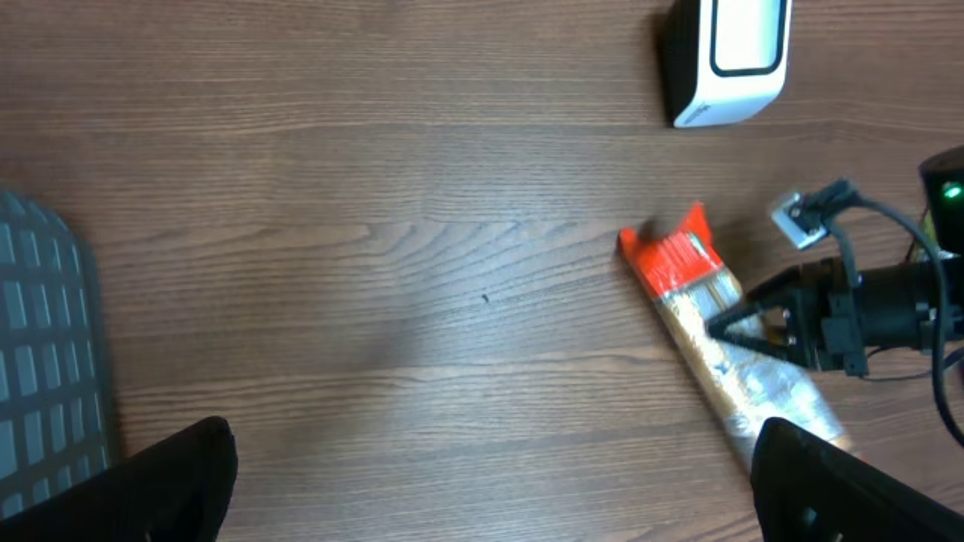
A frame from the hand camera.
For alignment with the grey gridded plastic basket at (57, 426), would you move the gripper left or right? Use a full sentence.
Measured against the claw, the grey gridded plastic basket lies left.
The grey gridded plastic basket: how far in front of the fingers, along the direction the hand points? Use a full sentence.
The fingertips would come level with the grey gridded plastic basket after a forward move of 0.143 m.
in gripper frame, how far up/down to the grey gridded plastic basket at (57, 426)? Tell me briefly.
The gripper should go 0.133 m down.
